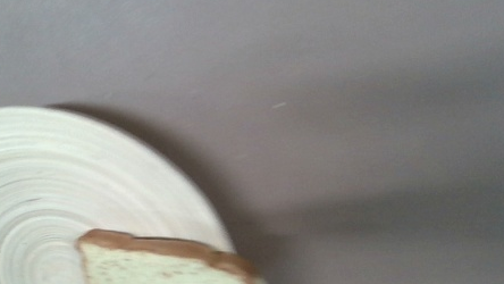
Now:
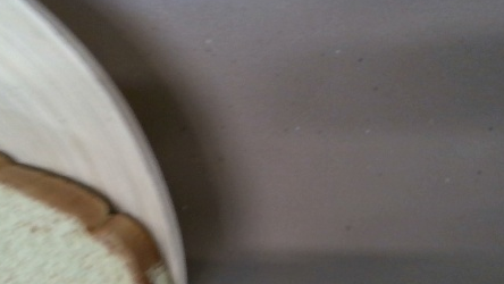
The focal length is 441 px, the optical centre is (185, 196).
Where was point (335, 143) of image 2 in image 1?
[315, 208]
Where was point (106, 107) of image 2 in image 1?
[191, 205]
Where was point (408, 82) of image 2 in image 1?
[350, 173]
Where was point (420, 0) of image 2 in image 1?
[350, 133]
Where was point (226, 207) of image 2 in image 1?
[254, 252]
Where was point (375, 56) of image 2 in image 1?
[331, 161]
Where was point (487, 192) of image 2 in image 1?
[400, 226]
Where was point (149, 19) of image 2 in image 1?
[200, 148]
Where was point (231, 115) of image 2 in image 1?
[253, 197]
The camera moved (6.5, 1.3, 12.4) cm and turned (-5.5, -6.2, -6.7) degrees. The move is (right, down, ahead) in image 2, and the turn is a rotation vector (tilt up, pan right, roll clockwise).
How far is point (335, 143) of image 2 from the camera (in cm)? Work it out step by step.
In image 1: (315, 208)
Lens distortion: small
Without the rotation = (315, 208) rotated by (5.5, 6.2, 6.7) degrees = (369, 184)
Disparity in y = 184 − 143 = 41 px
Pixels from centre = 184 − 196 = -12 px
Depth = (focal length × move down − pixels from centre × move ahead) / disparity = (441 × 1.3 − (-12) × 12.4) / 41 = (573.3 − (-148.8)) / 41 = 722.1 / 41 = 17.6 cm
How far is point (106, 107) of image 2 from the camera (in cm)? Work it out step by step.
In image 1: (191, 205)
Lens distortion: small
Without the rotation = (191, 205) rotated by (5.5, 6.2, 6.7) degrees = (240, 166)
Disparity in x = 240 − 106 = 134 px
Pixels from centre = 240 − 185 = 55 px
Depth = (focal length × move right − pixels from centre × move ahead) / disparity = (441 × 6.5 − 55 × 12.4) / 134 = (2866.5 − 682) / 134 = 2184.5 / 134 = 16.3 cm
